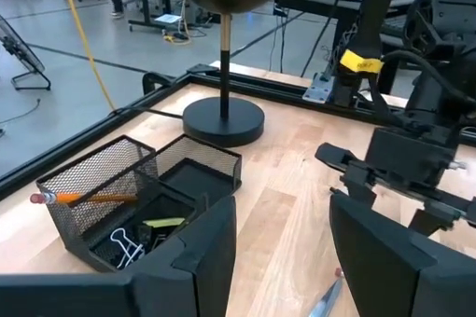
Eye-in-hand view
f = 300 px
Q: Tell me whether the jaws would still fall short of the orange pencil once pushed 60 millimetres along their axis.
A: yes
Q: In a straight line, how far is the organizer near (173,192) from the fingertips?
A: 267 millimetres
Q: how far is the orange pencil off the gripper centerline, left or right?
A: 166 millimetres left
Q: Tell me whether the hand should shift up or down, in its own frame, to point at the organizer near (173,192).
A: down
